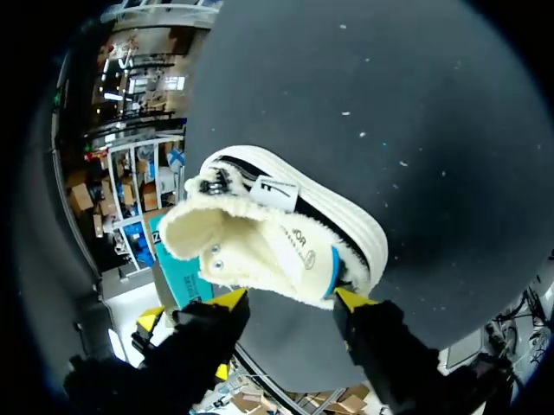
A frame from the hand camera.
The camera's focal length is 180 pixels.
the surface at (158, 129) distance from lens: 1959 mm
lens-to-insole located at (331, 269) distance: 107 mm
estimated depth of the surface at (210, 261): 163 mm
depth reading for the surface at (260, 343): 403 mm
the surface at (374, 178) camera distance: 125 mm
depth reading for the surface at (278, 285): 146 mm
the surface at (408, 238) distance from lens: 116 mm
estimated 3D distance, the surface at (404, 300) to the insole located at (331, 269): 88 mm
